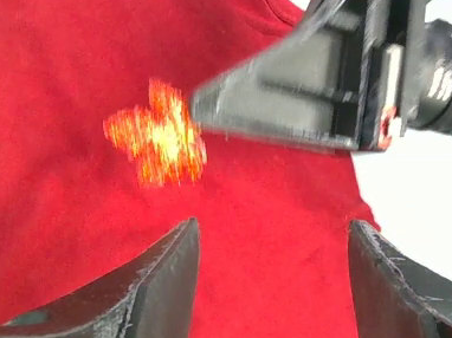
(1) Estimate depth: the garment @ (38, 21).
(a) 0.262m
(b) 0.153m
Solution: (a) 0.262m
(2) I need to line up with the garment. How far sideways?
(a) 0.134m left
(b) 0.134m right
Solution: (a) 0.134m left
